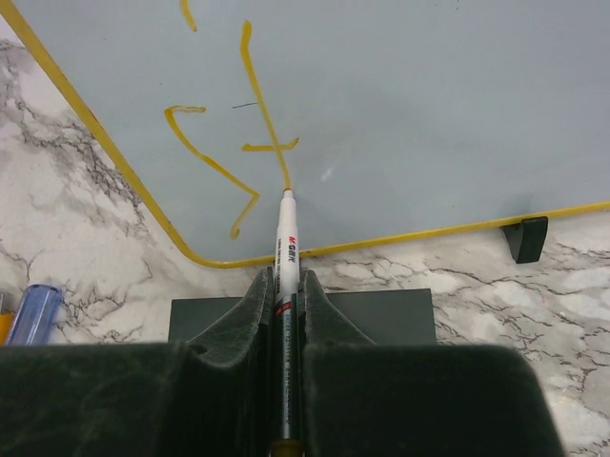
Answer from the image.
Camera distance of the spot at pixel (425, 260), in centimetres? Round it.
24 cm, roughly.

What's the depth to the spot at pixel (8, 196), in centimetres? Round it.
The depth is 32 cm.

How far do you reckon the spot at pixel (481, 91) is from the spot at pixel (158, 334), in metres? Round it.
Somewhere around 0.24 m.

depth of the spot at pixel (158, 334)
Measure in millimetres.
I'd estimate 255 mm.

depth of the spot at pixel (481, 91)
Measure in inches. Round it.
The depth is 6 in.

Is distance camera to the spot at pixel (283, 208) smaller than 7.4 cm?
no

